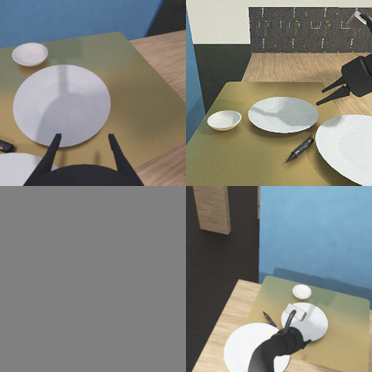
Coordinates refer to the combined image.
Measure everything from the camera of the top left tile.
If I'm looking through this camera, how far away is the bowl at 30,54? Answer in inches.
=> The bowl at 30,54 sits about 13.0 in away.
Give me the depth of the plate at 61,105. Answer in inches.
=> Close to 10.1 in.
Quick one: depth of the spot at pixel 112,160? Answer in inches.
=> Its depth is about 8.5 in.
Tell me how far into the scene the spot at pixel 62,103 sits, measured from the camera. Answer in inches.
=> I'd say 10.2 in.
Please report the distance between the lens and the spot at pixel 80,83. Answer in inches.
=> Depth: 11.5 in.
